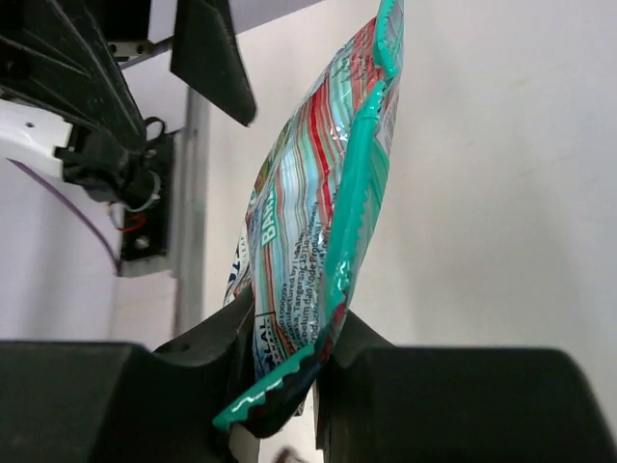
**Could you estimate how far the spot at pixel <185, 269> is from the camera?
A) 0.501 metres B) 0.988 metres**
A)

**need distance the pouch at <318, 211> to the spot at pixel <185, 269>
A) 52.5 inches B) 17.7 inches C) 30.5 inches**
B)

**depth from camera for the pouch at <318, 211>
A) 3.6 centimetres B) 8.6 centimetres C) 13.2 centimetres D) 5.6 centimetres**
B)

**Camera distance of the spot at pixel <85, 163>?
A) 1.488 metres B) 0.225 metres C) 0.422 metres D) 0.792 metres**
C)

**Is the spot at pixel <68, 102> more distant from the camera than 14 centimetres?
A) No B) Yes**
B)

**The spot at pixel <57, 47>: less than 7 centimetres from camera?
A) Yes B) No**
B)

